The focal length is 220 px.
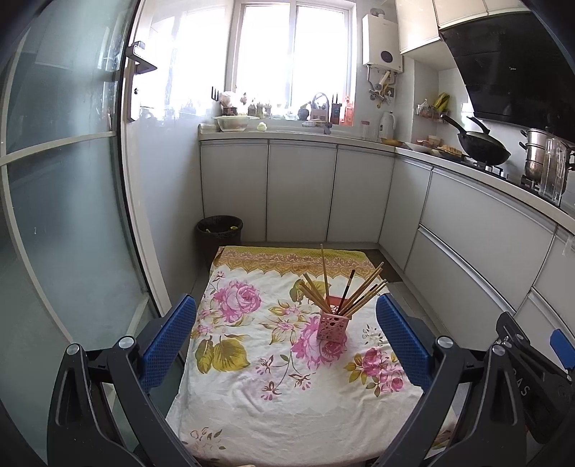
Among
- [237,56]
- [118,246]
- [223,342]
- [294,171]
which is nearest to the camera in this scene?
[118,246]

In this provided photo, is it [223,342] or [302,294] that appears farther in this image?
[302,294]

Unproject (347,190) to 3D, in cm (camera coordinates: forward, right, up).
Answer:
(134.5, 37.5, 27.8)

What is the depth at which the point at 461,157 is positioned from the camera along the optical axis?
2.920 ft

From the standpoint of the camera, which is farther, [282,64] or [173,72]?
[282,64]

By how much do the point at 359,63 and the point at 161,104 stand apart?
1663 mm

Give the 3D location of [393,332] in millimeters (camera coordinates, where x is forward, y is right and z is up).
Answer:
(90, 50, -46)

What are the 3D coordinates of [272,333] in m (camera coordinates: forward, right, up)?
(0.543, -0.041, -0.259)

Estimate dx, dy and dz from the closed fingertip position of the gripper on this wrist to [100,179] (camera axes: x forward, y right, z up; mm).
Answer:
(140, -322, 130)

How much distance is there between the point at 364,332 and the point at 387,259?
41.06 inches

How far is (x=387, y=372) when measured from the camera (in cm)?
42.0

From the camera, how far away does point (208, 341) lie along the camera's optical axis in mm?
490

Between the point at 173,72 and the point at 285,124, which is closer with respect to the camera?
the point at 173,72

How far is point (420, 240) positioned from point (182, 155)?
1.27 metres

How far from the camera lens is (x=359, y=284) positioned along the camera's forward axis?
0.74 meters

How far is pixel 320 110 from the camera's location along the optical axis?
1.58 meters

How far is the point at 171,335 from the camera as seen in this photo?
0.08m

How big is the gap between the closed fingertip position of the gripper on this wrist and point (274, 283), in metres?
0.60

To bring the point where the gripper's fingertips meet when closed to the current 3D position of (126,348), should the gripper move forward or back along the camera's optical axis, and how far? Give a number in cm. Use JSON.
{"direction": "back", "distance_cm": 7.1}

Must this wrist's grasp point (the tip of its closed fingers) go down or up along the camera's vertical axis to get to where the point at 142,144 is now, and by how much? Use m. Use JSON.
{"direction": "up", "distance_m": 0.306}

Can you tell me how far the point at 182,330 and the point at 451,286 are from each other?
1069 mm

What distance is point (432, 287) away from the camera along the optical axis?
0.92m

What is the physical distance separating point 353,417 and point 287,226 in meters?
1.19

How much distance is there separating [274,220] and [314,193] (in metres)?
0.30

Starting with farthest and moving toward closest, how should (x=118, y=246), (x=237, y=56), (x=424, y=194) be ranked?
(x=237, y=56) → (x=424, y=194) → (x=118, y=246)

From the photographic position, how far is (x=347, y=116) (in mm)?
1646

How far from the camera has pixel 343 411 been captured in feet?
1.11
